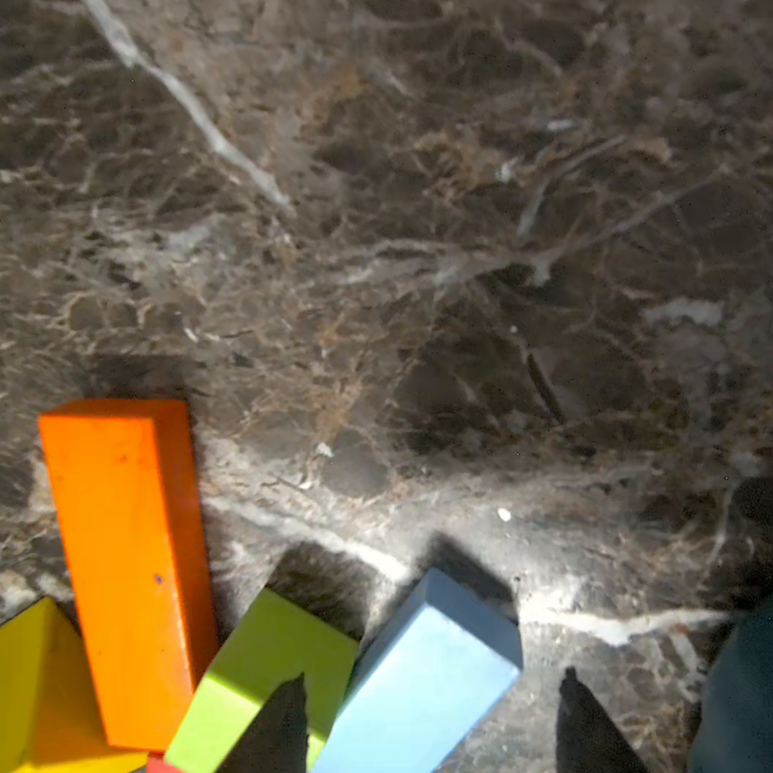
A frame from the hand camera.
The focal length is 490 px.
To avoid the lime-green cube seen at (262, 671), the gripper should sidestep right.
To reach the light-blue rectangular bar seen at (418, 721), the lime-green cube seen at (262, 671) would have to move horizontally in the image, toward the right.
